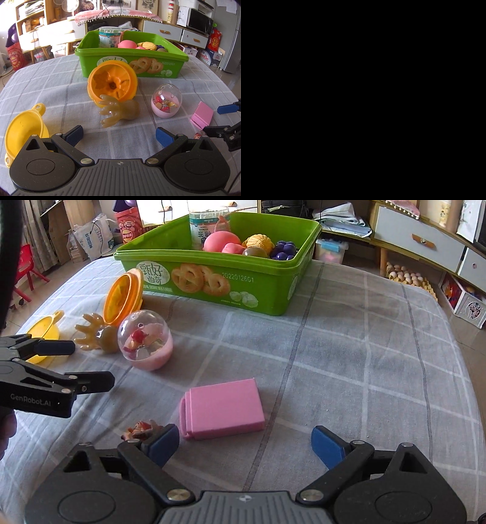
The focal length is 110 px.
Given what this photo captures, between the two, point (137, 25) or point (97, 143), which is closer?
point (97, 143)

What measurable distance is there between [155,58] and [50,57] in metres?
1.239

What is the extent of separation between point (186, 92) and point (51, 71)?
348 millimetres

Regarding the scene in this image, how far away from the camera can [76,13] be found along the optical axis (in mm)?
875

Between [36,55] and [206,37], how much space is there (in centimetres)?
211.7

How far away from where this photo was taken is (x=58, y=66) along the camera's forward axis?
27.7cm

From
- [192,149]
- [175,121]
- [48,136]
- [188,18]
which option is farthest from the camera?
[188,18]

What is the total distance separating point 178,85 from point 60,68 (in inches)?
11.96

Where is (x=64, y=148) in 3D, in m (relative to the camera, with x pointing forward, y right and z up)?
(0.069, -0.040, -0.034)

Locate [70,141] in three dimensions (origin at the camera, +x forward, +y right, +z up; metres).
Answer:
(0.103, -0.051, -0.040)

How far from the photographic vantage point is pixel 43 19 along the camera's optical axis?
661 mm

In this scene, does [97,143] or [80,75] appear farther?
[80,75]

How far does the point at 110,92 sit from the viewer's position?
0.628 ft

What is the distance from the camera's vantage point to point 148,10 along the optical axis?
96.5 centimetres

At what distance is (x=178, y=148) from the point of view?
71 millimetres

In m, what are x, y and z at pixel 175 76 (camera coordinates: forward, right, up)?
(0.255, 0.139, 0.065)

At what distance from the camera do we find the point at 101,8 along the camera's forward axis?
2.961 feet

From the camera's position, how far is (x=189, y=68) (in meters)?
0.315

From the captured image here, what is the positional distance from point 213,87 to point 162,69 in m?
0.192

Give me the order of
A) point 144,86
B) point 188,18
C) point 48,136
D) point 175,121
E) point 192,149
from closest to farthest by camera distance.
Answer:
point 192,149 → point 48,136 → point 175,121 → point 144,86 → point 188,18

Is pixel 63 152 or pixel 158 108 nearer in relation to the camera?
pixel 63 152

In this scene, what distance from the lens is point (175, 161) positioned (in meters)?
0.054

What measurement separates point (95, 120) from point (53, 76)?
0.579ft
